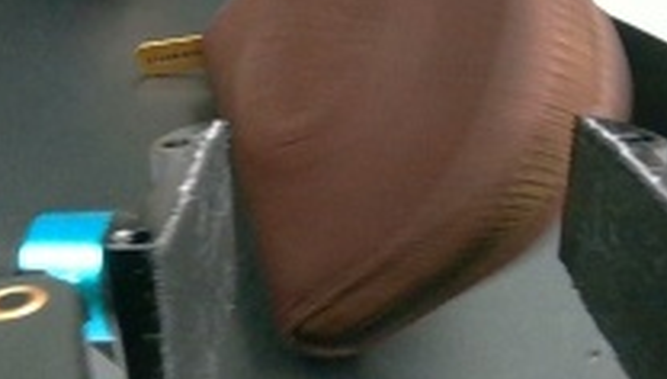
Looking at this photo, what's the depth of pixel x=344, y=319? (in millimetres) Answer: 136 millimetres
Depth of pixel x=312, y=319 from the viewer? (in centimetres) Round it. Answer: 14 centimetres
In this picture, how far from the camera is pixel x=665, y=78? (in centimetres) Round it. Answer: 19 centimetres
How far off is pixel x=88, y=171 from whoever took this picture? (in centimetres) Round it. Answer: 18 centimetres
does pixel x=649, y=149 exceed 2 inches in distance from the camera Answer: yes
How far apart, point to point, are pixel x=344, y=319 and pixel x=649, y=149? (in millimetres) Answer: 67 millimetres
